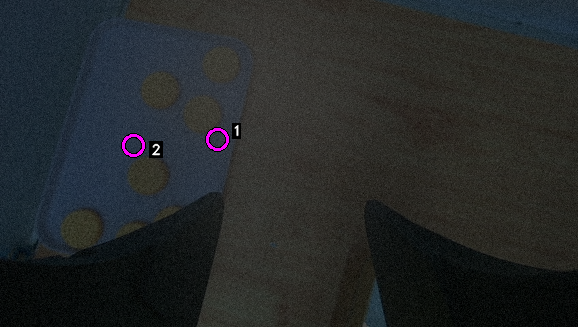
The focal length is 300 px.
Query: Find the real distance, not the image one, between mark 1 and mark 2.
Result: That's roughly 11.0 cm.
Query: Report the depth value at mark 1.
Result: It's roughly 37.7 cm from the lens.
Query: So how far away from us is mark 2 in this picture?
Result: The depth is 38.0 cm.
